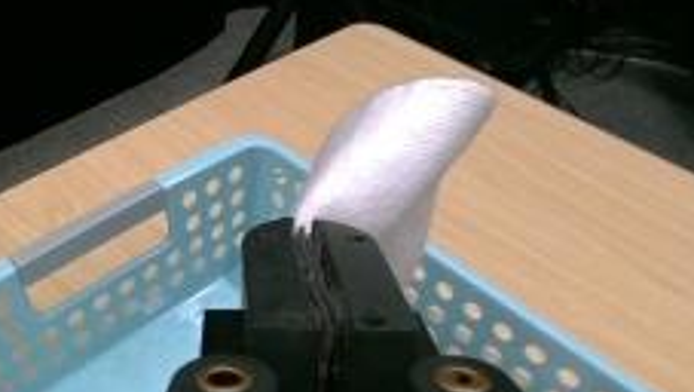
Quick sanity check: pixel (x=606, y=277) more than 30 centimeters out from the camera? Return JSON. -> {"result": true}
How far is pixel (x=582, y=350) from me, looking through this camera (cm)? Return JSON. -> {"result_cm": 26.7}
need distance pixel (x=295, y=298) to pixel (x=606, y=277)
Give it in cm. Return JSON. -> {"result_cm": 36.9}
